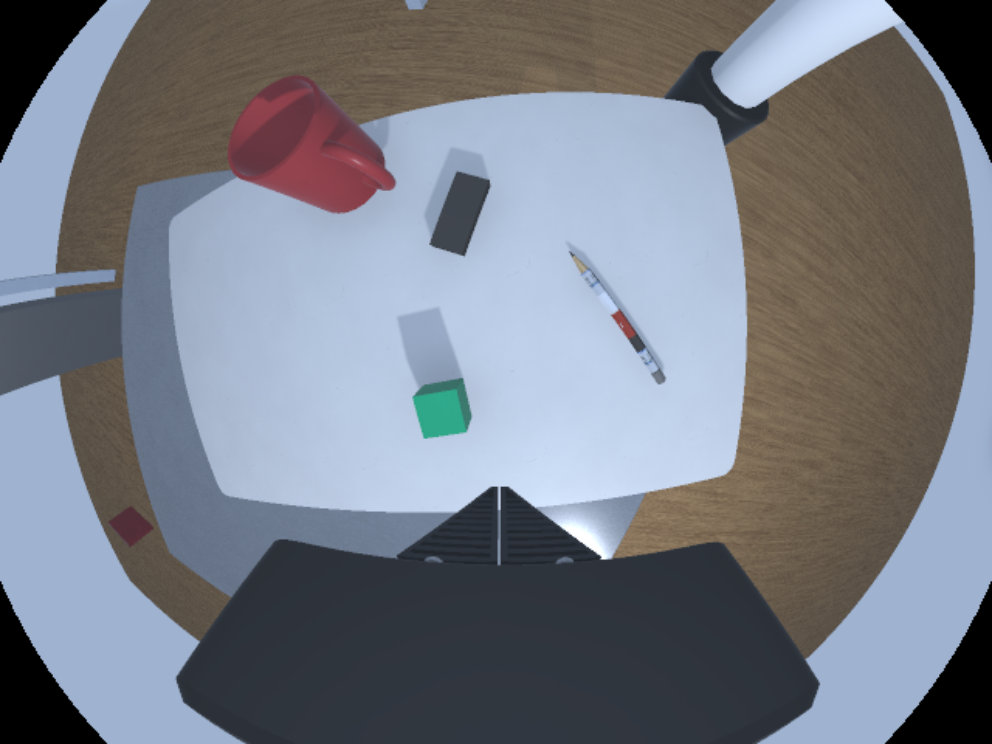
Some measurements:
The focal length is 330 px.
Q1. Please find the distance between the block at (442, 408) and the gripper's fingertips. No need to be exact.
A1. Around 4 in.

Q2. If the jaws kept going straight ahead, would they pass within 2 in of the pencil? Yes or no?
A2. No.

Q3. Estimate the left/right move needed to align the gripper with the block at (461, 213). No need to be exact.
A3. 1 in left.

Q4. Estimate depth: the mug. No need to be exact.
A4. Around 6 in.

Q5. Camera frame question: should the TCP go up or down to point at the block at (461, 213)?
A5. Up.

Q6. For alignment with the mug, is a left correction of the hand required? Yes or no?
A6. Yes.

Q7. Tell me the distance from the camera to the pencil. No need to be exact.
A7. Around 10 in.

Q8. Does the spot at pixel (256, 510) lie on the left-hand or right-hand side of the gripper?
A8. Left.

